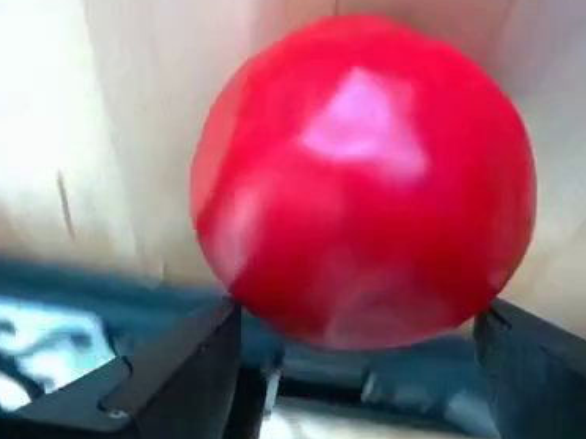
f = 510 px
* **round red tomato pixel:** 361,177
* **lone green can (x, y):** not found
